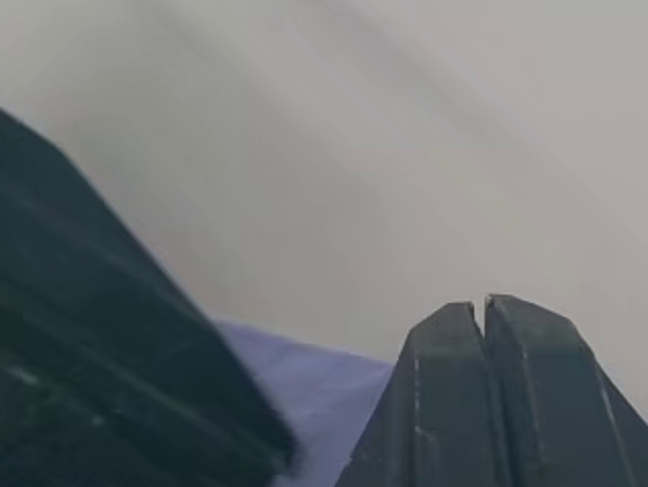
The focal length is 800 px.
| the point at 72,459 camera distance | 7.8 centimeters. |
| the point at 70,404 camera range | 7.7 centimeters. |
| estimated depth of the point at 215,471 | 8.2 centimeters. |
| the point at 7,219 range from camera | 7.8 centimeters. |
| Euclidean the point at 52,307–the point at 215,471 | 2.3 centimeters. |
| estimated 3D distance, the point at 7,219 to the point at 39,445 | 2.1 centimeters. |
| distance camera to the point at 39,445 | 7.6 centimeters. |
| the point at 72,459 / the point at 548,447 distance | 4.4 centimeters. |
